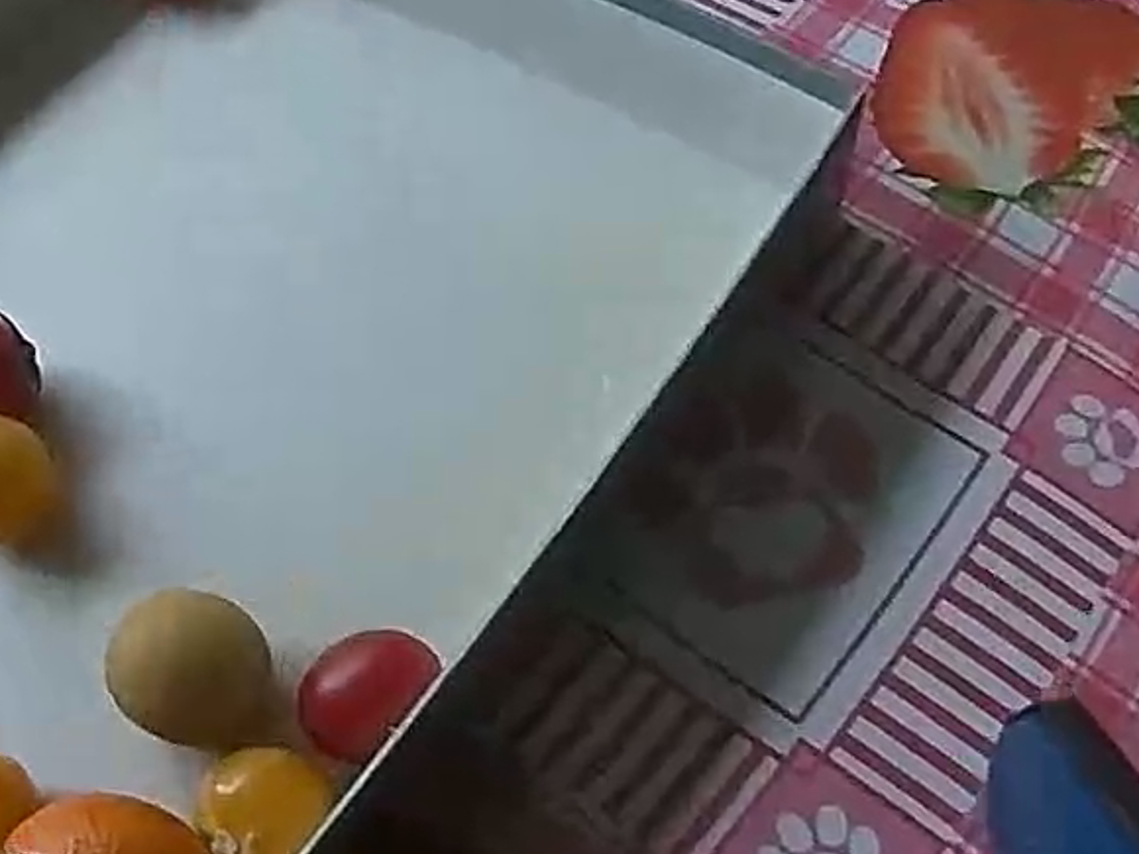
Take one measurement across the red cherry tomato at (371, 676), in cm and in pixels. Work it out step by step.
Physical span ≈ 2.3 cm
Opposite edges: (310, 743), (410, 634)
Apparent span = √((410 − 310)² + (743 − 634)²) = 148 px
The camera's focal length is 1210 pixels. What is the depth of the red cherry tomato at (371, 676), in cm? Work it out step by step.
Depth = focal length × physical span ÷ apparent span = 1210 × 2.3 ÷ 148 = 18.8 cm
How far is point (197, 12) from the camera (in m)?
0.288
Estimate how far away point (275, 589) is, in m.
0.204
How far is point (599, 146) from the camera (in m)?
0.249
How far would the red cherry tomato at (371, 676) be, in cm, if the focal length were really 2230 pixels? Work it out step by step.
Depth = focal length × physical span ÷ apparent span = 2230 × 2.3 ÷ 148 = 34.7 cm
